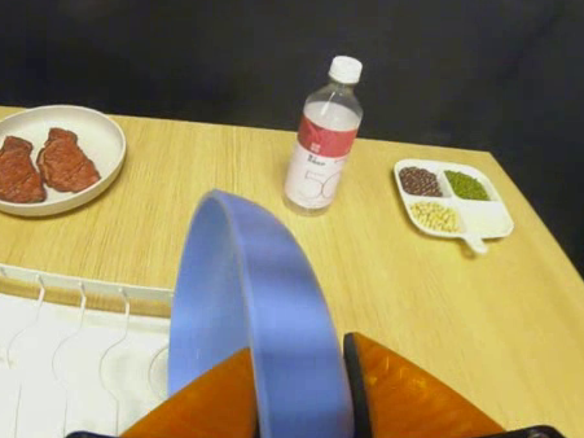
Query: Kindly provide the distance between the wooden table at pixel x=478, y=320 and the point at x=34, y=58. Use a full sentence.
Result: Measured in 3D, the distance from the wooden table at pixel x=478, y=320 to the point at x=34, y=58 is 70.2 cm.
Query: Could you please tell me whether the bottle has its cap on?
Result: Yes, the bottle has a white cap on it.
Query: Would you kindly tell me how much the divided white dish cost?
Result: I'm sorry, but the photo can't show what the dish cost.
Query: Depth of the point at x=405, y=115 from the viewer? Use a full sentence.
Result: From the lens, the point at x=405, y=115 is about 63.6 cm away.
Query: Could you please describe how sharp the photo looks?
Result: Slightly soft and blurry.
